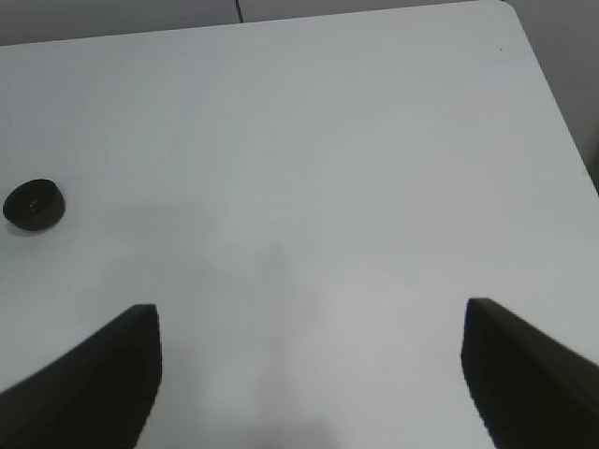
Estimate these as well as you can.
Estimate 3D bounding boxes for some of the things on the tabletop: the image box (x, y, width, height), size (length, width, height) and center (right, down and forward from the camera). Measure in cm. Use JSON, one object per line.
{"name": "black round object", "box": [3, 180, 63, 51], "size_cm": [4.7, 4.7, 1.9], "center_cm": [-23.8, -1.5, 42.9]}

